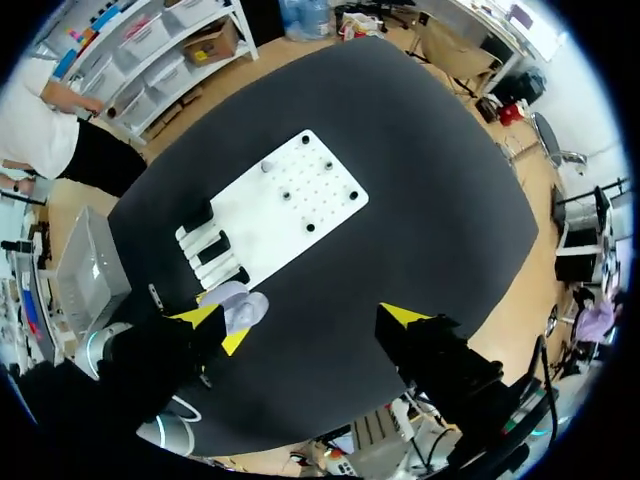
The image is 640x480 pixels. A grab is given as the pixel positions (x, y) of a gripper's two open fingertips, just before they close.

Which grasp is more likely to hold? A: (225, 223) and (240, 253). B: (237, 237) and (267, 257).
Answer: A

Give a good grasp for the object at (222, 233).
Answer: [[212, 238], [225, 260]]

